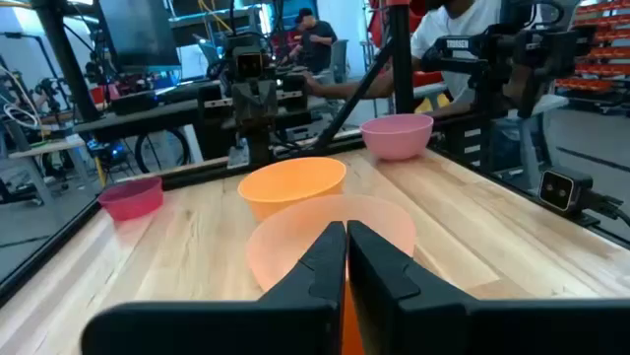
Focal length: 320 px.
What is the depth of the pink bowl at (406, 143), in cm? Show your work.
Actual size ≈ 13.4 cm
Opposite edges: (364, 141), (431, 133)
Size in pixels = √((431 − 364)² + (141 − 133)²) = 67 px
Distance = focal length × actual size / size in pixels = 320 × 13.4 / 67 = 64.0 cm
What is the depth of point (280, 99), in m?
0.58
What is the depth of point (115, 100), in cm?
100.1
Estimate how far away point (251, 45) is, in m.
0.60
